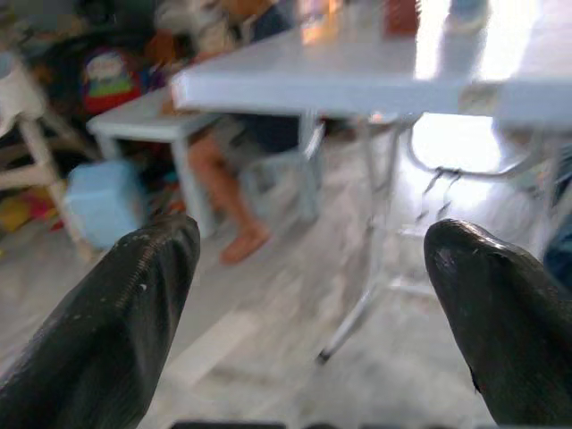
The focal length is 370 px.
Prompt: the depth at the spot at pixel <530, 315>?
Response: 2.5 inches

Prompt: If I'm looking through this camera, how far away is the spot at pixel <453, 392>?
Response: 33.2 inches

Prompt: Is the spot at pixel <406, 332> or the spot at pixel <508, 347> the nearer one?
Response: the spot at pixel <508, 347>

